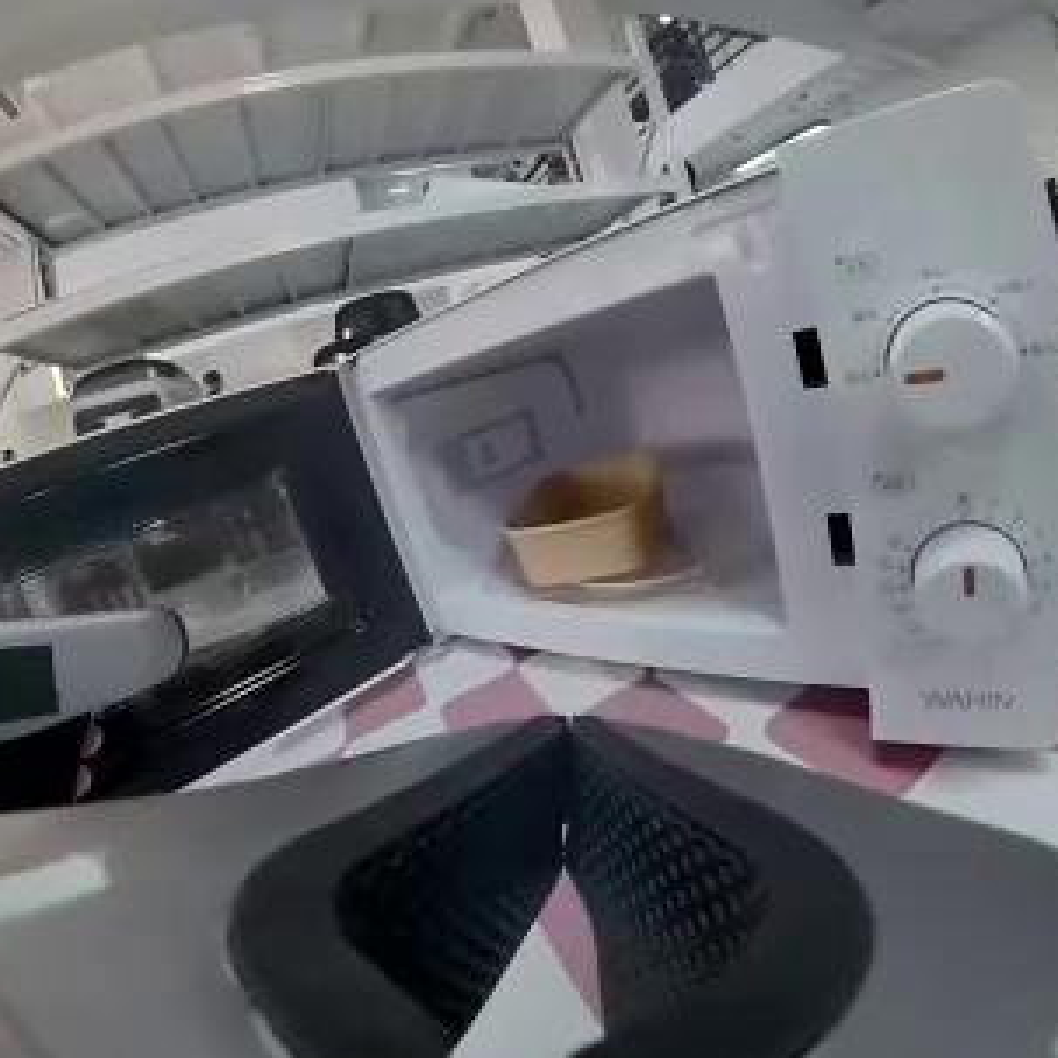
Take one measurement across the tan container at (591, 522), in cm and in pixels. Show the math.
Physical size ≈ 10.2 cm
Edges: (512, 535), (660, 510)
Apparent size = sqrt((660 - 512)^2 + (535 - 510)^2) = 150 px
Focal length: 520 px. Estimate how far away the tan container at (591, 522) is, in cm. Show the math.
Distance = focal length * physical size / apparent size = 520 * 10.2 / 150 = 35.4 cm
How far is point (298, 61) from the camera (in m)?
2.776
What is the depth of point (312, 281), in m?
1.401
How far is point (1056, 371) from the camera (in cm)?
12.3
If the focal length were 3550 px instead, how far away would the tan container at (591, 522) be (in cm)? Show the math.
Distance = focal length * physical size / apparent size = 3550 * 10.2 / 150 = 241.4 cm
